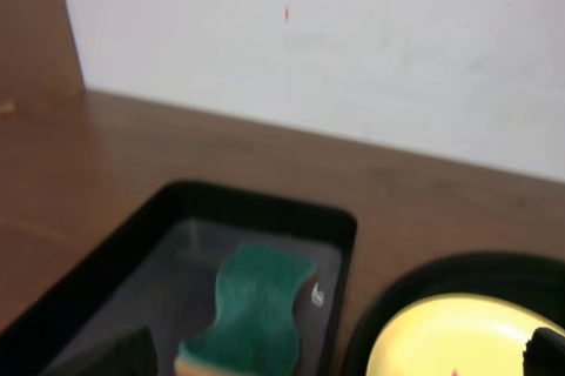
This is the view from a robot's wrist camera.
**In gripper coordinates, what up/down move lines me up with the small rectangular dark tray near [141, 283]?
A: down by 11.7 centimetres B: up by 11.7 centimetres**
A: down by 11.7 centimetres

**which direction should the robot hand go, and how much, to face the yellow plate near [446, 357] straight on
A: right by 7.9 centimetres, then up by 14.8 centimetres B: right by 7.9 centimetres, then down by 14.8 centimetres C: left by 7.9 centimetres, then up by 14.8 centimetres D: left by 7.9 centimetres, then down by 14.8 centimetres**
B: right by 7.9 centimetres, then down by 14.8 centimetres

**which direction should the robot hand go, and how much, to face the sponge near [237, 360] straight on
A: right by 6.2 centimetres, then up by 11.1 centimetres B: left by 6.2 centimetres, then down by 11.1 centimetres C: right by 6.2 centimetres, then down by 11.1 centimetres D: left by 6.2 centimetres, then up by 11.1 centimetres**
B: left by 6.2 centimetres, then down by 11.1 centimetres

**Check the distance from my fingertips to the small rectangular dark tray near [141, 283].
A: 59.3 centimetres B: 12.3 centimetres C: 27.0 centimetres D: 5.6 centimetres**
C: 27.0 centimetres

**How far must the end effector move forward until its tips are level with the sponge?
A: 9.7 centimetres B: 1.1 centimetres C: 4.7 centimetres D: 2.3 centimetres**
A: 9.7 centimetres

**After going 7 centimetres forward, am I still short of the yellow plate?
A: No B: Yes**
B: Yes

